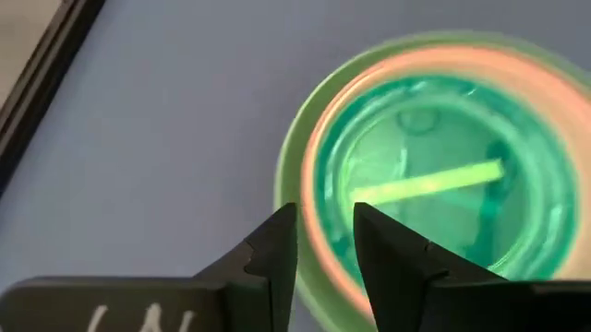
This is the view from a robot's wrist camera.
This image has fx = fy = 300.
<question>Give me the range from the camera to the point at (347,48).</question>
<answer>0.297m.</answer>
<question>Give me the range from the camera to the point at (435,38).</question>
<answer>0.294m.</answer>
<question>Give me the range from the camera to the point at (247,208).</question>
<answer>0.258m.</answer>
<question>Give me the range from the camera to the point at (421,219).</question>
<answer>0.208m.</answer>
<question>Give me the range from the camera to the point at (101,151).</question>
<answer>0.282m.</answer>
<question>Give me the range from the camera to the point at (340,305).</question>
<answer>0.193m.</answer>
